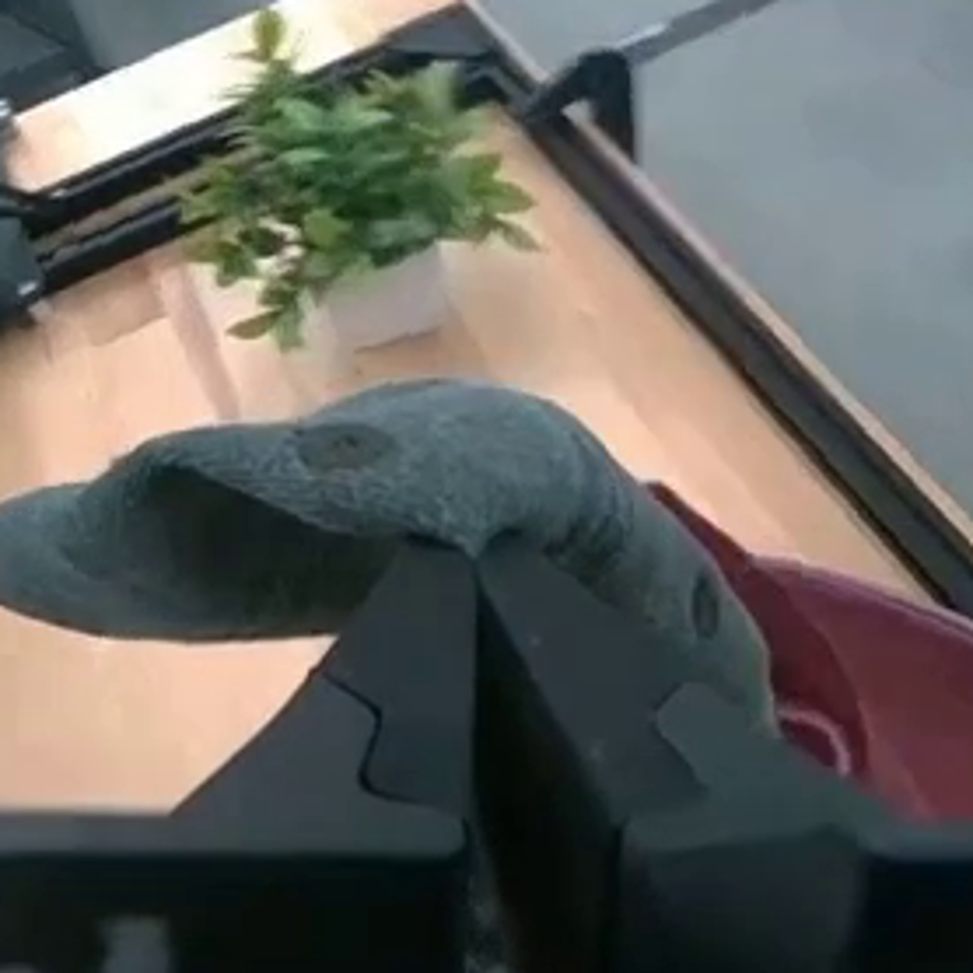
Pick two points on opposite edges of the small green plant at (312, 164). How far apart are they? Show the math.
Real span ~ 13.8 cm
Edge pixels: (186, 216), (455, 106)
Span in the image = sqrt((455 - 186)**2 + (216 - 106)**2) = 291 px
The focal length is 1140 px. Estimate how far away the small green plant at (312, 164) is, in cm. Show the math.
Distance = focal length * real span / span in the image = 1140 * 13.8 / 291 = 54.1 cm
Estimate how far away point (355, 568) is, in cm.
11.5
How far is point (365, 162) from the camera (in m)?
0.509
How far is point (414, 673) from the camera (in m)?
0.075
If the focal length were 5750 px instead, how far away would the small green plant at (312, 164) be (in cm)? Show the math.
Distance = focal length * real span / span in the image = 5750 * 13.8 / 291 = 272.7 cm
